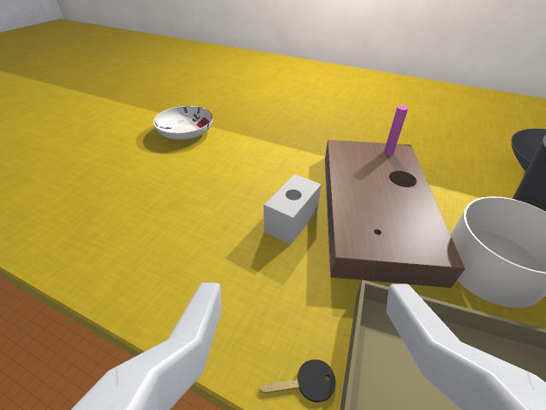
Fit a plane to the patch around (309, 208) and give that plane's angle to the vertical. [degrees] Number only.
0
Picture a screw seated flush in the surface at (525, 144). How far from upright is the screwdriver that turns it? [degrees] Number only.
46
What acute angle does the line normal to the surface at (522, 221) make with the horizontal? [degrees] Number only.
1
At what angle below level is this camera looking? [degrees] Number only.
43
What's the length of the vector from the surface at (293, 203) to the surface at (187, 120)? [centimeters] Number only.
28.5
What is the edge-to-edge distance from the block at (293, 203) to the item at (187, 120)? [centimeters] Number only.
17.8
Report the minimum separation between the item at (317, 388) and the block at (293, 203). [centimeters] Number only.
11.4
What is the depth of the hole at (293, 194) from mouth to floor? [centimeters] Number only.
0.9
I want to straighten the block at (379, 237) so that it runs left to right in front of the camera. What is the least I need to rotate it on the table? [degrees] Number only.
84
